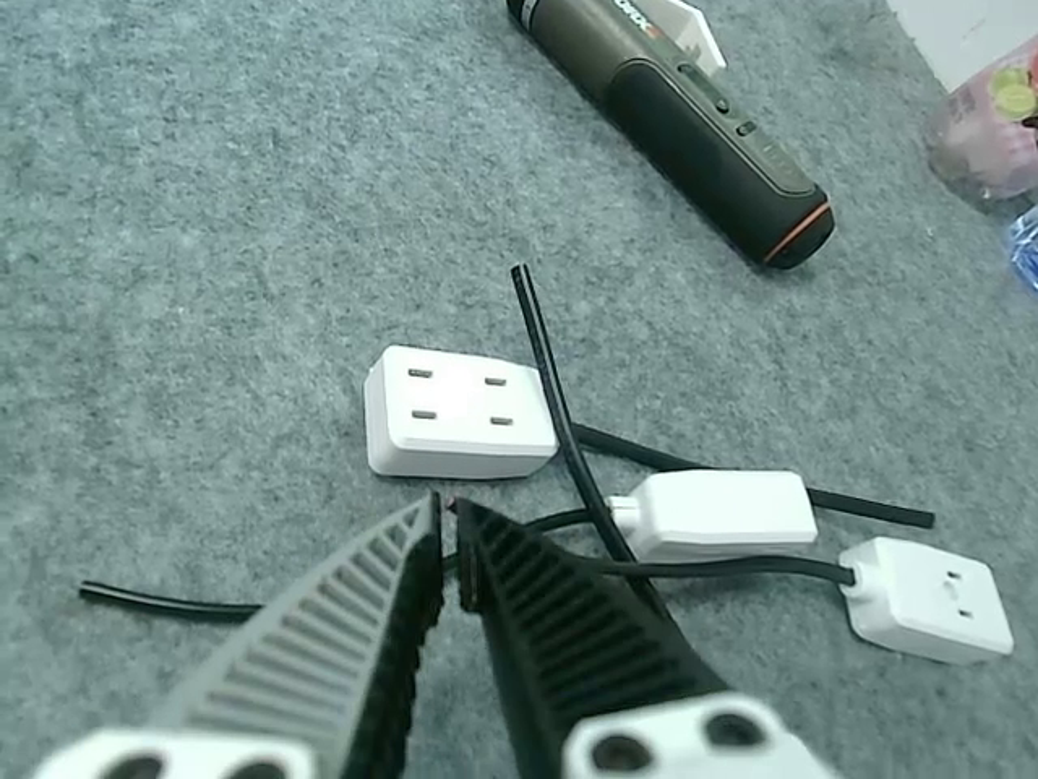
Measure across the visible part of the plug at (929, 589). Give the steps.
Physical size ~ 3.1 cm
Opposite edges: (914, 653), (939, 551)
Size in pixels = sqrt((939 - 914)**2 + (653 - 551)**2) = 105 px
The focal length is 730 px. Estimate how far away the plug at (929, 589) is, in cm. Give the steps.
Depth = focal length * physical size / size in pixels = 730 * 3.1 / 105 = 21.6 cm
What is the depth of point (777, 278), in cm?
29.5
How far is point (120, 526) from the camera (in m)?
0.160
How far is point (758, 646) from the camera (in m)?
0.206
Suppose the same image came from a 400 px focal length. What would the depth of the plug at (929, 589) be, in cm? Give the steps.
Depth = focal length * physical size / size in pixels = 400 * 3.1 / 105 = 11.8 cm
